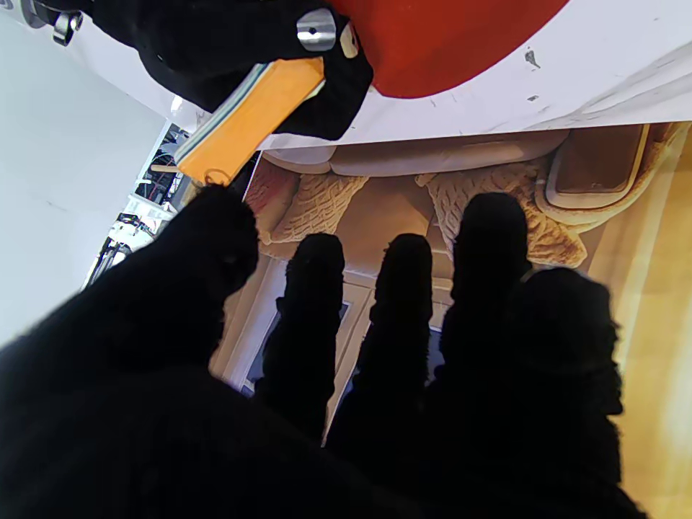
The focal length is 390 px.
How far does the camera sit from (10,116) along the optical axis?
891 mm

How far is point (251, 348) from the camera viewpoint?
2.875 ft

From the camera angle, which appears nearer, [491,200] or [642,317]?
[491,200]

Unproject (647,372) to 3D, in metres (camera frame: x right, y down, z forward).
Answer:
(0.298, 0.111, 0.383)

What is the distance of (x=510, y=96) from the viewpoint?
43.3 centimetres

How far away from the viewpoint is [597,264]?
45.1 cm

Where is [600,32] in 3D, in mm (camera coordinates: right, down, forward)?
(211, -189, 325)

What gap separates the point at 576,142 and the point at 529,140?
60 millimetres

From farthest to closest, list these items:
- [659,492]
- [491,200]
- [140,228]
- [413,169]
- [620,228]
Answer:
1. [140,228]
2. [413,169]
3. [620,228]
4. [659,492]
5. [491,200]

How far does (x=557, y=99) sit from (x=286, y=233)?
0.643m

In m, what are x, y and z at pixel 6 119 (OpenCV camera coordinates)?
(-0.771, -0.318, 0.888)

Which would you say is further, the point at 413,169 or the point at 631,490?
the point at 413,169

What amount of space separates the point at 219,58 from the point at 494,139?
1.712 ft

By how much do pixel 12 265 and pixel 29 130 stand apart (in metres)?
0.333

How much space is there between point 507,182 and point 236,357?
67.7cm

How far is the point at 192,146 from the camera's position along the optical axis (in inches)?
7.95

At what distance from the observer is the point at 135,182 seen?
45.77 inches

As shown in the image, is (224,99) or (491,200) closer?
(491,200)

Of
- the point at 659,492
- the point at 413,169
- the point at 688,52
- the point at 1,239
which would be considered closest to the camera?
the point at 688,52

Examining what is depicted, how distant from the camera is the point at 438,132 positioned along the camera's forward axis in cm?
54.7

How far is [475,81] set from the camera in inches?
17.00

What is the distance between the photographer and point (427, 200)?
677mm

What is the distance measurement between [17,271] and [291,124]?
1.115 m
